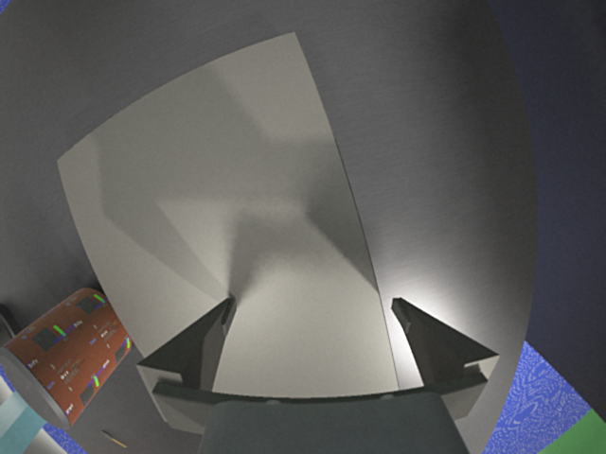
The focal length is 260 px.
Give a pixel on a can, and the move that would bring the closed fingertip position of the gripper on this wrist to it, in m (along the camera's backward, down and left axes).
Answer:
(66, 356), offset (0.035, 0.041, 0.164)

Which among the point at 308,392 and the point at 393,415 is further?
the point at 308,392

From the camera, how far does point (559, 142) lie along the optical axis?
0.287 metres

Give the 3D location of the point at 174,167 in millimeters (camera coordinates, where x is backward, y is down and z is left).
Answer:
(-124, -31, 67)

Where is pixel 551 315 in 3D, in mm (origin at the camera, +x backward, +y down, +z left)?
(-372, 196, -550)

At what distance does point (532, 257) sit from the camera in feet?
0.571

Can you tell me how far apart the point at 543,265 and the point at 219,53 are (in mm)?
660

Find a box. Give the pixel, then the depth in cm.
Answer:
(236, 226), 13.2 cm

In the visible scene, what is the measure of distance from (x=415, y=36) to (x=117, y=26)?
0.734ft

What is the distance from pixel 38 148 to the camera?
14.7cm

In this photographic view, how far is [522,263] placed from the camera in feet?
0.574

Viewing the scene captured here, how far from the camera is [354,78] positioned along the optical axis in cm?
14.3

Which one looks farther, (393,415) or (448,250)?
(448,250)

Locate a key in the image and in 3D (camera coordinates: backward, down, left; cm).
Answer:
[110,436], at (-24.4, 33.8, 31.1)

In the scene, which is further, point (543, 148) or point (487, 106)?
point (543, 148)

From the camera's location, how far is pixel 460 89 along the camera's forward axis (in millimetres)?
143

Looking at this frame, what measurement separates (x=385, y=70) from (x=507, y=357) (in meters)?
0.303

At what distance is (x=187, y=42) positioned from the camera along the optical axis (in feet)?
0.443

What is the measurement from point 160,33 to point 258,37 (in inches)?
2.96

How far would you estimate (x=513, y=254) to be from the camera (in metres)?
0.173
